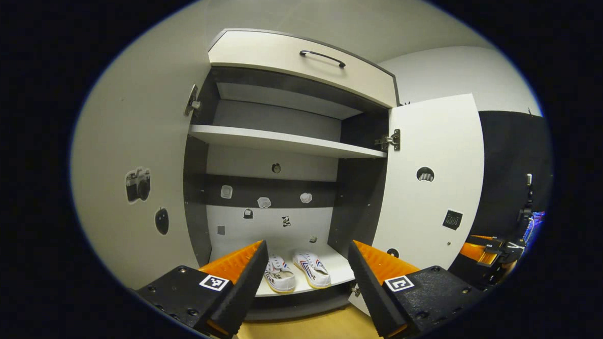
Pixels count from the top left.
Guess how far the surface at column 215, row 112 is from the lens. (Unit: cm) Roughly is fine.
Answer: Roughly 46 cm from the viewpoint.
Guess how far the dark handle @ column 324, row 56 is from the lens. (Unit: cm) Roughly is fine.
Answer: About 30 cm from the camera.
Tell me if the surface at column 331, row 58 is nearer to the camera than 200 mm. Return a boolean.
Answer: false
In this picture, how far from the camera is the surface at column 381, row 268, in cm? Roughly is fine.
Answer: Somewhere near 8 cm.
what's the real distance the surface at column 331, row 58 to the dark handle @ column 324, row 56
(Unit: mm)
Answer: About 20 mm.
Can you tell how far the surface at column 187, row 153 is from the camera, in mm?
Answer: Maybe 248 mm.
